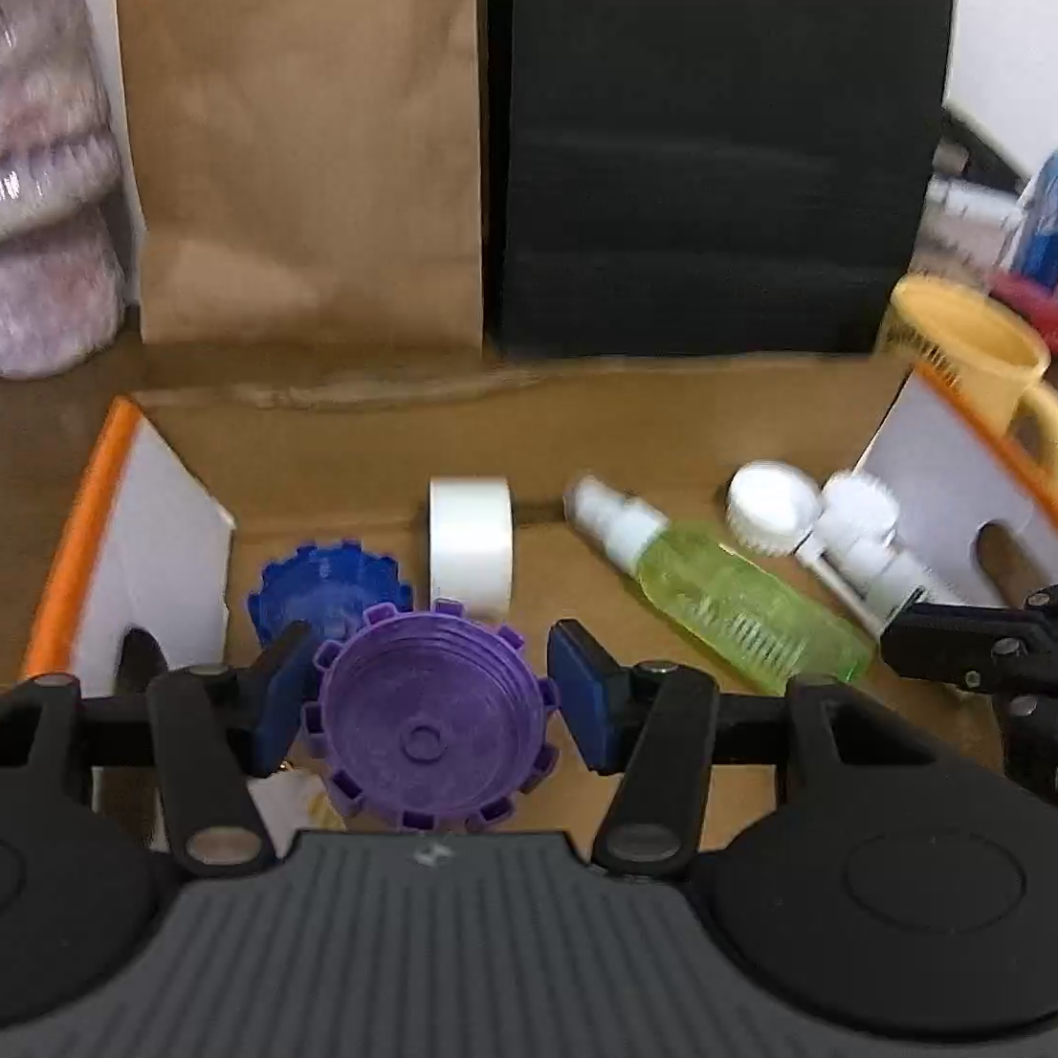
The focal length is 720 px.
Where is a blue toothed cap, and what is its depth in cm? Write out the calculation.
Pixel: (326, 589)
Opposite edges: (246, 598), (407, 583)
Apparent size = sqrt((407 - 246)^2 + (598 - 583)^2) = 162 px
Physical size ≈ 5.4 cm
Depth = focal length * physical size / apparent size = 720 * 5.4 / 162 = 24.0 cm
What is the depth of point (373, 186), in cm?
36.0
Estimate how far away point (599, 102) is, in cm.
30.9
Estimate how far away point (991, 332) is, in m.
0.302
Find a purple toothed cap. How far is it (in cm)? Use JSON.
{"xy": [431, 723], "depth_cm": 15.0}
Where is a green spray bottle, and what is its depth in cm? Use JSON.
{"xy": [738, 599], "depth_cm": 22.7}
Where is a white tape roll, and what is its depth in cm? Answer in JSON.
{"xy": [472, 546], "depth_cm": 22.3}
